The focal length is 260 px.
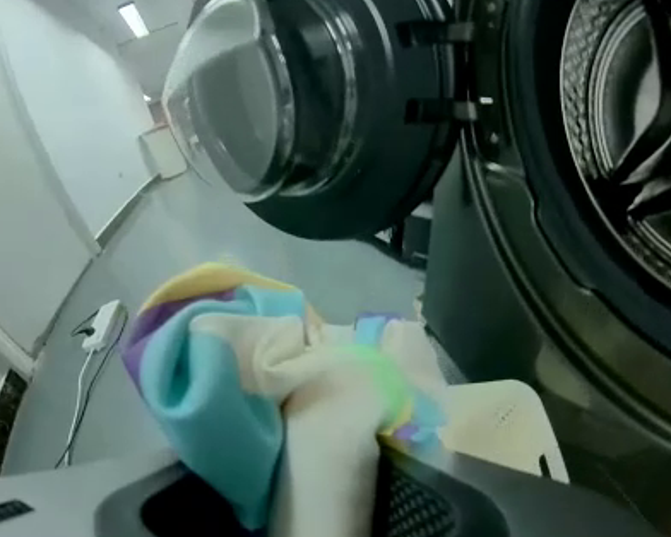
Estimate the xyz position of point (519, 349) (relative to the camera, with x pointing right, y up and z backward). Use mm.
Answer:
(235, -93, -286)

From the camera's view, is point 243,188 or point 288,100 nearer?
point 288,100

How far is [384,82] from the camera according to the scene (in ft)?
0.810

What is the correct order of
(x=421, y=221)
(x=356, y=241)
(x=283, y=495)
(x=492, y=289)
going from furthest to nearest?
(x=356, y=241)
(x=421, y=221)
(x=492, y=289)
(x=283, y=495)

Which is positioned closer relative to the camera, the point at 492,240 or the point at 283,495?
the point at 283,495

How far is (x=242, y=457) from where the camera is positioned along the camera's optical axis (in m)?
0.055

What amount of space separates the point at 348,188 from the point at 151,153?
4132mm

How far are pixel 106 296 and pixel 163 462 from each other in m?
1.253

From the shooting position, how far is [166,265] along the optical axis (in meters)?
0.992

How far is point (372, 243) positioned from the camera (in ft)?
2.764

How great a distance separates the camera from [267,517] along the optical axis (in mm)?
59

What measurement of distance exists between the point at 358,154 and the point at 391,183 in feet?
0.172

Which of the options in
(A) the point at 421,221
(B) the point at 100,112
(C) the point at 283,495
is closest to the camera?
(C) the point at 283,495

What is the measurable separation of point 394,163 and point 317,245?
2.008ft

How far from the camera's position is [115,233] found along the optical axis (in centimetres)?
163.6

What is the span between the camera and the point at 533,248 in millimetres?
252

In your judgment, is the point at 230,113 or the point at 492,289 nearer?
the point at 230,113

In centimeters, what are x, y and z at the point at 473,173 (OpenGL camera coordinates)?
(15.8, 11.2, -28.5)

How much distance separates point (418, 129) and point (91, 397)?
890mm

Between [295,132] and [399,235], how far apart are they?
1.673ft

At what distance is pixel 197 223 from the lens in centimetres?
135.8

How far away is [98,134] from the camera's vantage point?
1796 mm

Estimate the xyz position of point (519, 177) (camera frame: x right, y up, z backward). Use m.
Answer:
(0.189, 0.099, -0.242)
